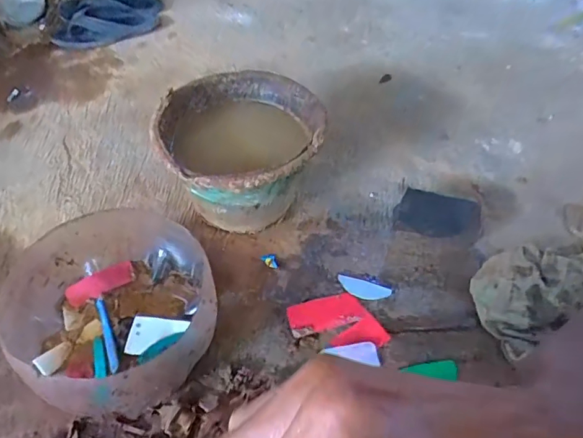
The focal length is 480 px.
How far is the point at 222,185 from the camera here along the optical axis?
2.012 feet

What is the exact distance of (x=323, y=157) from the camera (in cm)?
85.6

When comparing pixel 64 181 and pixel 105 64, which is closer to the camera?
pixel 64 181

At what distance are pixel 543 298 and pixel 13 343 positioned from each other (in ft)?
2.149

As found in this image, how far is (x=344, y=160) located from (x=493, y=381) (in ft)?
1.416

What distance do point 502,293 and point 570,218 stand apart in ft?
0.748

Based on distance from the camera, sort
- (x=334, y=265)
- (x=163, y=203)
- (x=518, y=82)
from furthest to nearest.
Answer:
(x=518, y=82), (x=163, y=203), (x=334, y=265)

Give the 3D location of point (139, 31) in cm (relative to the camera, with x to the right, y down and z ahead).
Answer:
(-38.5, -47.6, 119.6)

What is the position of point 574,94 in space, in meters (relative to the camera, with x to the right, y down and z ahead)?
(0.590, -0.260, 1.039)

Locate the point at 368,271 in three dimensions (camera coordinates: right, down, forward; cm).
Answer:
(11.3, 7.8, 72.0)

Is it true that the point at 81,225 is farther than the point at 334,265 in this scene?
No

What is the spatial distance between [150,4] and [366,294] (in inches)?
40.23

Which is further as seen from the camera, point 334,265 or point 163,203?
point 163,203

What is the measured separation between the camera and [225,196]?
65.8cm

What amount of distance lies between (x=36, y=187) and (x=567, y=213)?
2.902ft

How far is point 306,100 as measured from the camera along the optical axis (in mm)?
739

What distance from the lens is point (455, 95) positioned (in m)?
1.076

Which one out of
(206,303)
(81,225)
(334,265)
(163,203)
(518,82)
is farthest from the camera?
(518,82)

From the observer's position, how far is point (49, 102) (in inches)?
38.41

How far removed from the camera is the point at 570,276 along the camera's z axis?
0.629 meters

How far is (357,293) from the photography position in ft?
2.276

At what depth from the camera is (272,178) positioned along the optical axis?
2.037 ft

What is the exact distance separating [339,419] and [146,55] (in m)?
1.123
